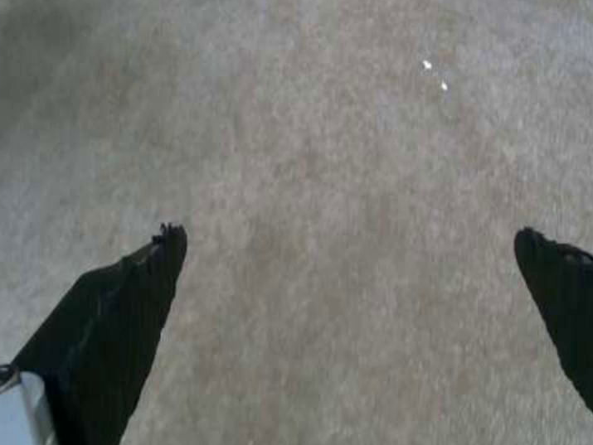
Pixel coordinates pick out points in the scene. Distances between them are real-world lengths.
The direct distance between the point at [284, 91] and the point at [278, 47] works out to 52 millimetres.
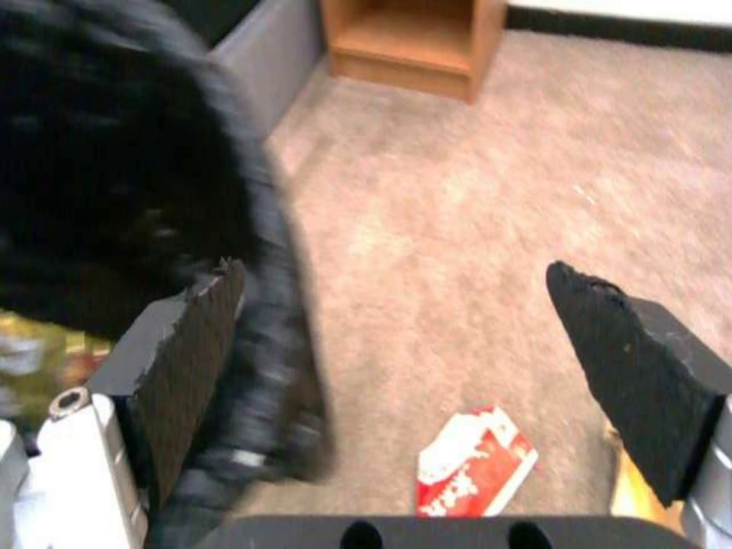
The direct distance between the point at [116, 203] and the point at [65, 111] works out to 58 millimetres.
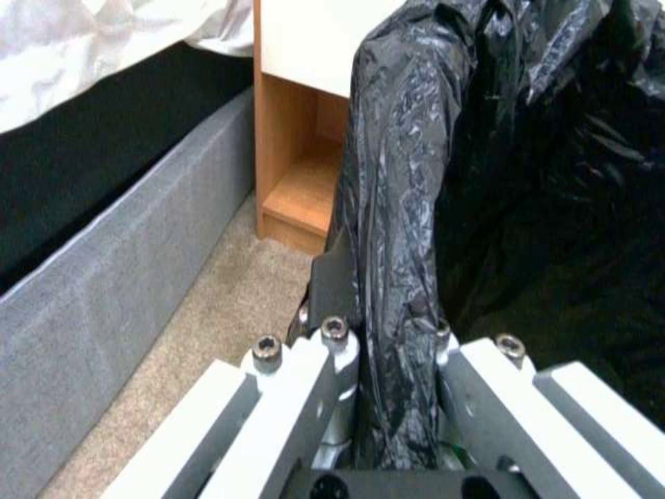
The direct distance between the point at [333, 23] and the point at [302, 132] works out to 340 millimetres.
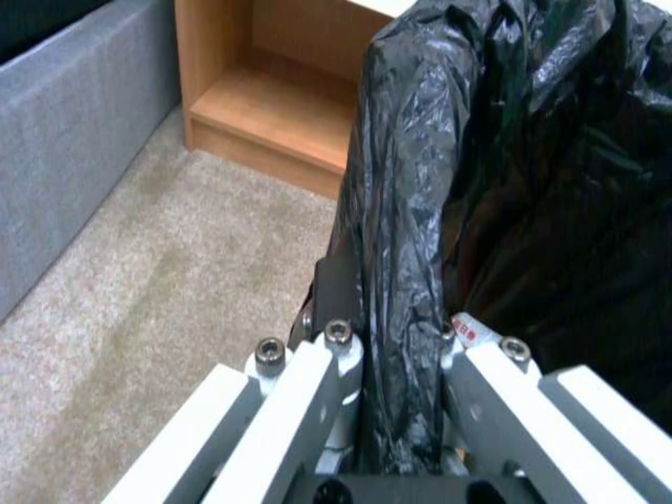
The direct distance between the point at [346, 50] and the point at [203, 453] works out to 849 millimetres.
